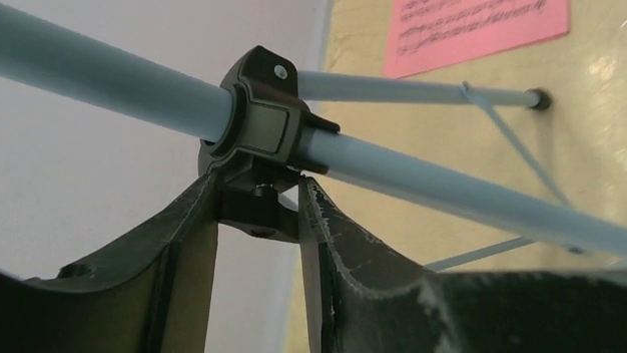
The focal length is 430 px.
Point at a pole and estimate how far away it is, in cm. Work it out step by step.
Pixel: (100, 77)
Endpoints: (85, 101), (103, 43)
Size in the image = √((103 − 85)² + (101 − 43)²) = 61 px
Real size ≈ 1.8 cm
Distance = focal length × real size ÷ size in the image = 430 × 1.8 ÷ 61 = 12.7 cm
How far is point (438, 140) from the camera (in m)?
0.452
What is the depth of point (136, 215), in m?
0.510
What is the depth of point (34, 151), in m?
0.463
